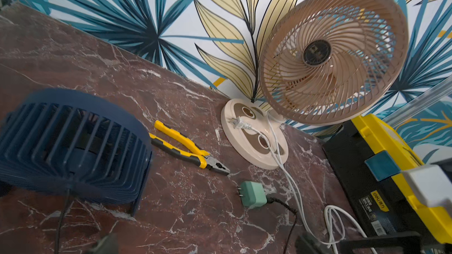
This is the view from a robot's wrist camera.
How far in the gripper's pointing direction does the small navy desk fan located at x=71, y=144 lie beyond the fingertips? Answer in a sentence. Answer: The approach-axis offset between the TCP and the small navy desk fan located at x=71, y=144 is 0.069 m.
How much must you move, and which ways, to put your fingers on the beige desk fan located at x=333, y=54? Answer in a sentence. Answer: From the current fingertip position, the beige desk fan located at x=333, y=54 is reached by moving 0.225 m to the right, 0.058 m up and 0.292 m forward.
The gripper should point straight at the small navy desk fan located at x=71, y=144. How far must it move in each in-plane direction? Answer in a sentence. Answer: For the TCP to aim directly at the small navy desk fan located at x=71, y=144, the required in-plane correction is 0.110 m to the left and 0.013 m up.
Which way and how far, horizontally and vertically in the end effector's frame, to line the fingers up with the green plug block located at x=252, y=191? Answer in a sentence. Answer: To line the gripper up with the green plug block located at x=252, y=191 in its own frame, it should move 0.089 m to the right and 0.168 m down.
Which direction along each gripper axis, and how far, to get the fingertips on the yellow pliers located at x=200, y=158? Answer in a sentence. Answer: The fingertips will meet the yellow pliers located at x=200, y=158 after a gripper-frame move of 0.011 m to the left, 0.112 m down and 0.239 m forward.
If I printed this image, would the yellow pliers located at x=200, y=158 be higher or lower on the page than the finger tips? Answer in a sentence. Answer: The yellow pliers located at x=200, y=158 is higher in the image.
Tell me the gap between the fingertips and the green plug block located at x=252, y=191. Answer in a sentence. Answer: The Euclidean distance from the gripper fingertips to the green plug block located at x=252, y=191 is 0.285 m.
